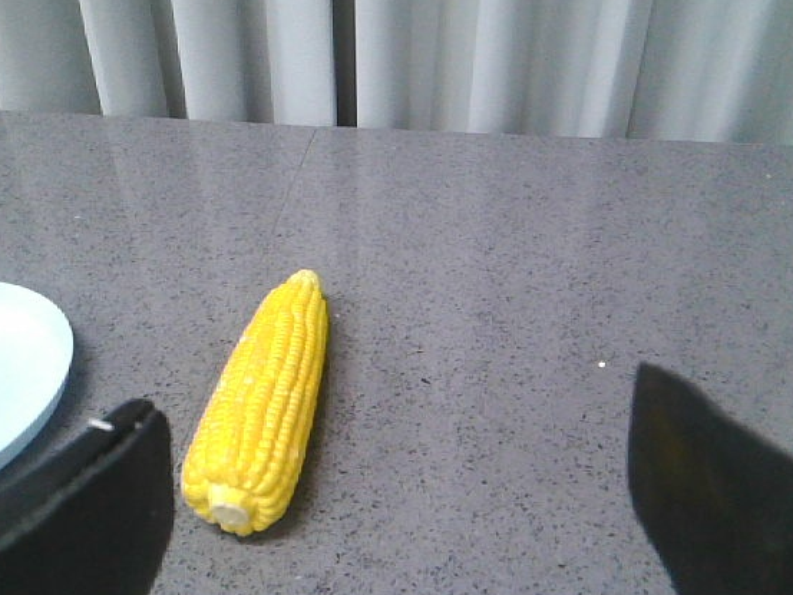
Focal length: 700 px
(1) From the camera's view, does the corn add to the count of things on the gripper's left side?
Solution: yes
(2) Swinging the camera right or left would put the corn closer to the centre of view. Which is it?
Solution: left
